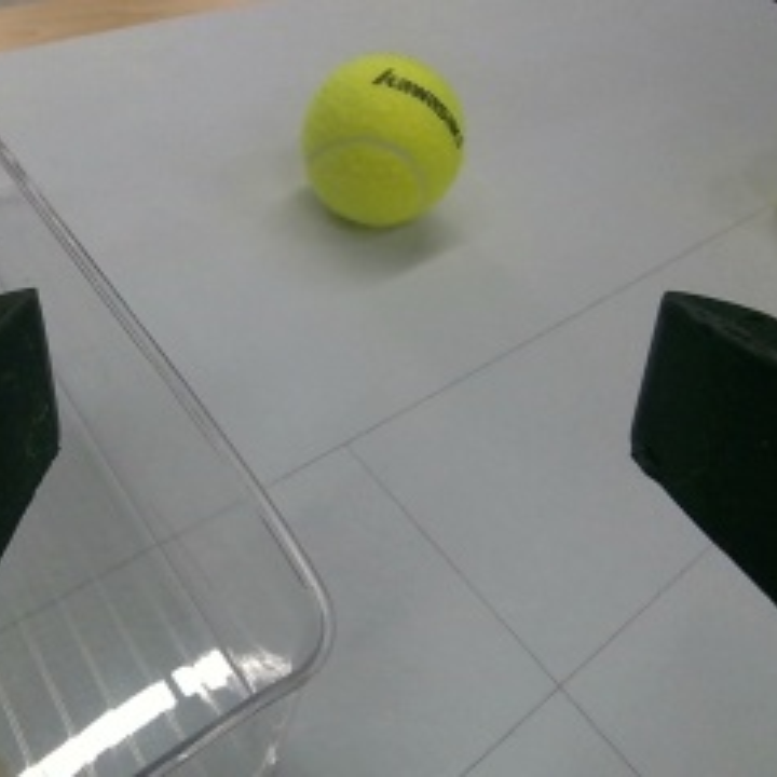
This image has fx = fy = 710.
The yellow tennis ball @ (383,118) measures 6.1 cm across.
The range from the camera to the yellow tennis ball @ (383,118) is 25.6 cm.
